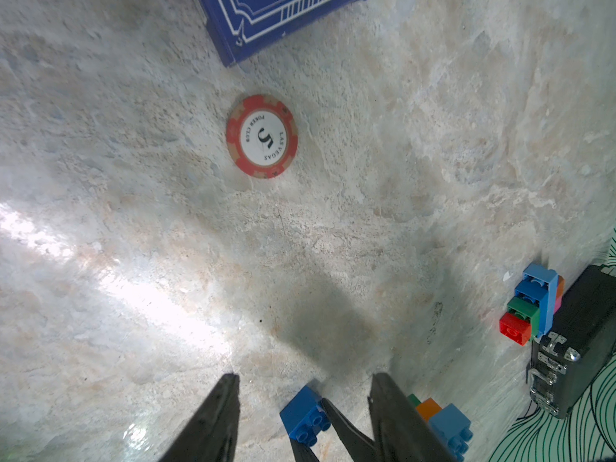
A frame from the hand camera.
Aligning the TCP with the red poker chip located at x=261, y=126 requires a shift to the left.
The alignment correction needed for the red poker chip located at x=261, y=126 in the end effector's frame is 2 centimeters left and 7 centimeters up.
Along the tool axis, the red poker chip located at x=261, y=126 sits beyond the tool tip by 8 centimeters.
